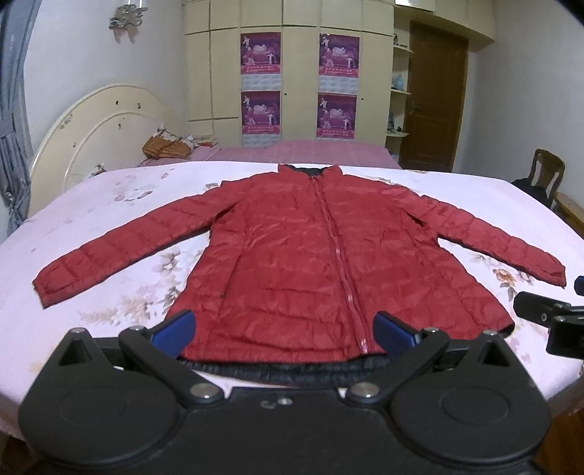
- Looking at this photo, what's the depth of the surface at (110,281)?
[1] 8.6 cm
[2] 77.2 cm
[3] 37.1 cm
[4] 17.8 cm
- 3
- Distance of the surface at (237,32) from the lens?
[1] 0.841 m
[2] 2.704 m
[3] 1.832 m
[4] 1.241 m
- 3
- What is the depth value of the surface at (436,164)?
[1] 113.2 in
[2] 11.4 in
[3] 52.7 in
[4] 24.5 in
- 1
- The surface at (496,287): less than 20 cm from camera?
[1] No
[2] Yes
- 1
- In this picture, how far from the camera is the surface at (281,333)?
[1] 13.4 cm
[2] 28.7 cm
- 2
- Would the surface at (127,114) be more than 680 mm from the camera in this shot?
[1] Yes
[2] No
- 1
